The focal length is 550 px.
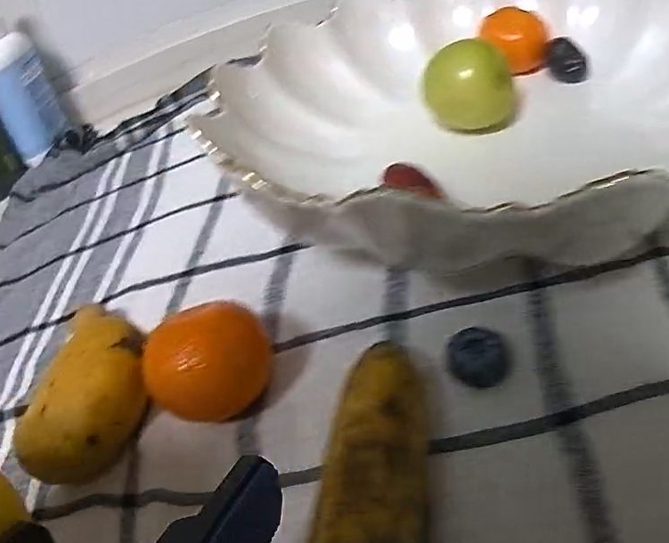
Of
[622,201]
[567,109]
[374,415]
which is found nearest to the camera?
[622,201]

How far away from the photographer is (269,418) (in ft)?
0.635

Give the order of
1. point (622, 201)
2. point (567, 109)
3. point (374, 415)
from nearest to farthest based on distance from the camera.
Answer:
point (622, 201) → point (374, 415) → point (567, 109)

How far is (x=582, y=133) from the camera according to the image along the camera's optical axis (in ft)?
0.846

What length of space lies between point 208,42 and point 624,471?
499mm

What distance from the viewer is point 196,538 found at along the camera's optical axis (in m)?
0.085

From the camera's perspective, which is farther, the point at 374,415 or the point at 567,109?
the point at 567,109

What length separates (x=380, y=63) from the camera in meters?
0.341

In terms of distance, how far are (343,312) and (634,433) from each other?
120mm

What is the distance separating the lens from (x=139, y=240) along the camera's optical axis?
315 mm

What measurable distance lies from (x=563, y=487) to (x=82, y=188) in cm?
40.0

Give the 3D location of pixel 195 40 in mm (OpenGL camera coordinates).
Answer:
(-145, 219, -490)

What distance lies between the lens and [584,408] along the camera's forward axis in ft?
0.515

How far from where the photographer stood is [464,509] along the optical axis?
0.147 metres

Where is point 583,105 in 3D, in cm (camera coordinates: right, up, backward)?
(13.6, 9.7, -27.7)

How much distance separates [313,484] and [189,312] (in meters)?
0.075

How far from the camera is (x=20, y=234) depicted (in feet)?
1.268

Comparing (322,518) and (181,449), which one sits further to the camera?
(181,449)

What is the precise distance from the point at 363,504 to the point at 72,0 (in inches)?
21.21

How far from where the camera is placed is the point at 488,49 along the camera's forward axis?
0.834 ft

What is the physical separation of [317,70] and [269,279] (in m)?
0.148

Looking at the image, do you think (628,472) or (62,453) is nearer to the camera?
(628,472)

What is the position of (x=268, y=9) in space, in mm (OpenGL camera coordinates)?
(-74, 244, -478)
